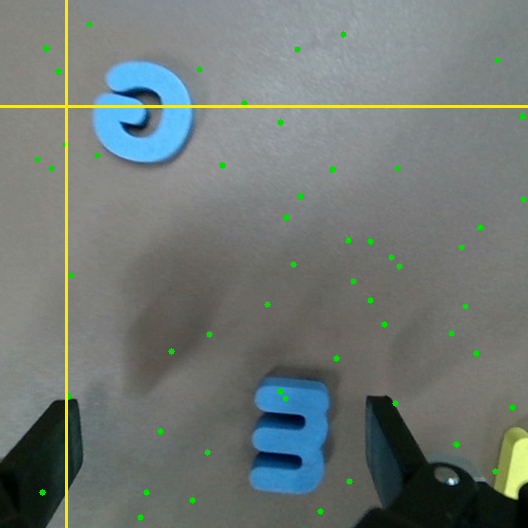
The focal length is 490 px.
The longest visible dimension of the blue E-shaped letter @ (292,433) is 4 cm.
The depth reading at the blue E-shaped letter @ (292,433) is 16 cm.
